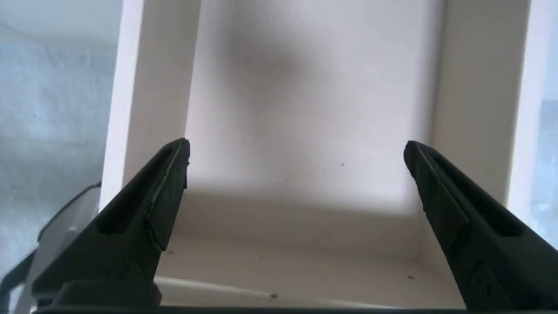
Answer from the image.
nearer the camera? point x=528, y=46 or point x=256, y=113 point x=528, y=46
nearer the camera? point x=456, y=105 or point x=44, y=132 point x=456, y=105
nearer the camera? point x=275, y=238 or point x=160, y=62 point x=160, y=62
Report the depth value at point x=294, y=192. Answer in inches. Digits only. 15
